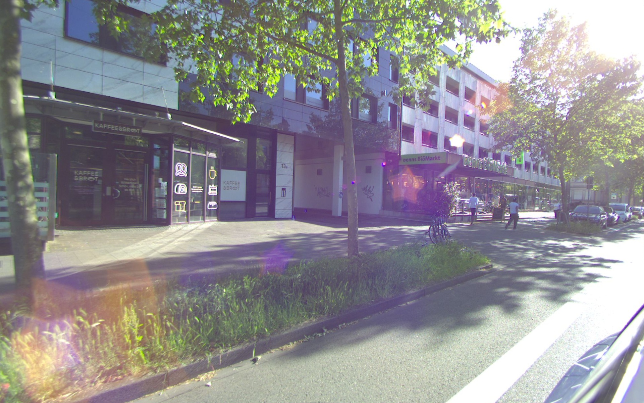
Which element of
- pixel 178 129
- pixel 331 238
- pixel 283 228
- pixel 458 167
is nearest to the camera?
pixel 331 238

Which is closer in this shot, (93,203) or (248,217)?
(93,203)

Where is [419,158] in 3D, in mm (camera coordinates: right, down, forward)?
(6498, -2441, 21336)

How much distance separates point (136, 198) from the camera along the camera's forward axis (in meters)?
13.4

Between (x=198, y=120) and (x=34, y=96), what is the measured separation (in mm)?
5624

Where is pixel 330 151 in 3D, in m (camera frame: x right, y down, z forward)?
(1.04, -3.50, 26.33)

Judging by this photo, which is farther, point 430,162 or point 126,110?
point 430,162

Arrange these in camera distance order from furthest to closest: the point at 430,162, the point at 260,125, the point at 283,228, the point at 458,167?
the point at 458,167, the point at 430,162, the point at 260,125, the point at 283,228

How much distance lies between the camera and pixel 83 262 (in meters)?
6.34

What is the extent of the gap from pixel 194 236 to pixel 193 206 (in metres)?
5.48

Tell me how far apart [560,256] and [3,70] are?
12.1 meters

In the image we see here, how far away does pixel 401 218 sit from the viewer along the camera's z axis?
20.6 meters

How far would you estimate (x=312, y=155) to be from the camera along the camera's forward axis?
1101 inches

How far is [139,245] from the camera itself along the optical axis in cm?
833

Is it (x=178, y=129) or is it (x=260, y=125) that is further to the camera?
(x=260, y=125)

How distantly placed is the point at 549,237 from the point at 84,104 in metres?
17.0

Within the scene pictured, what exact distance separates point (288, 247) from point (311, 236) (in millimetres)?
2197

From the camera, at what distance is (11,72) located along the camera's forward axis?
3177mm

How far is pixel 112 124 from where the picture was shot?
32.5ft

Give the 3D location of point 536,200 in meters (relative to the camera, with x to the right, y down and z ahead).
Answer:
(28.62, 0.40, 43.66)

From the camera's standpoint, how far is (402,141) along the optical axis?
26.5m

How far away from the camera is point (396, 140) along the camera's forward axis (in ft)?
71.5

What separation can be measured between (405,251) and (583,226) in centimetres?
1487
